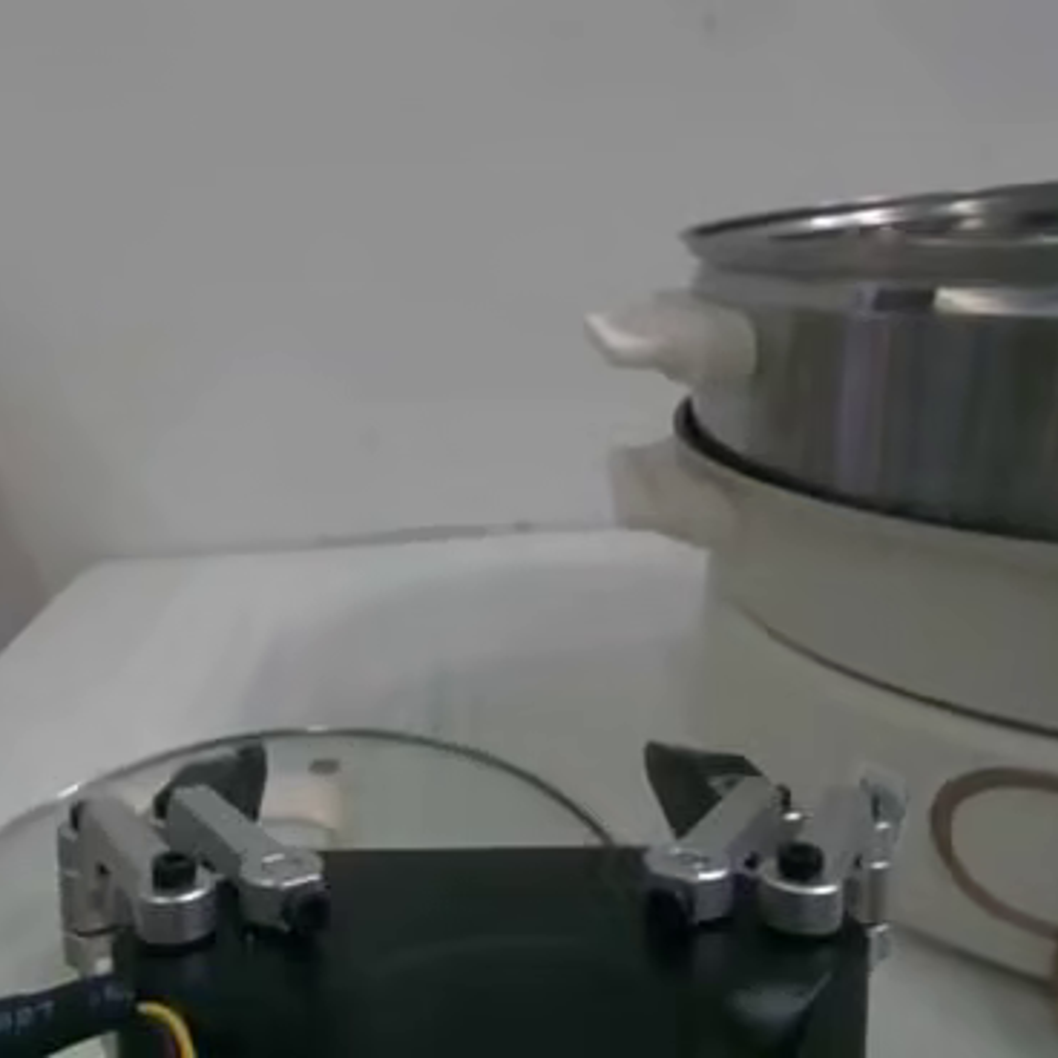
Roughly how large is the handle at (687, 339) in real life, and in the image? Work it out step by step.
True size ~ 5.1 cm
Endpoints: (593, 339), (754, 339)
Apparent size = 754 - 593 = 161 px
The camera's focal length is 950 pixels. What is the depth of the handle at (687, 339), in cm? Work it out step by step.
Depth = focal length * true size / apparent size = 950 * 5.1 / 161 = 30.1 cm
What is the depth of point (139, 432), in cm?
69.8
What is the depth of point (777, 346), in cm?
28.0
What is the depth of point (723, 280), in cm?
30.4
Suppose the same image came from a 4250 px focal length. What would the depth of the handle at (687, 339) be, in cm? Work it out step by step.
Depth = focal length * true size / apparent size = 4250 * 5.1 / 161 = 134.6 cm
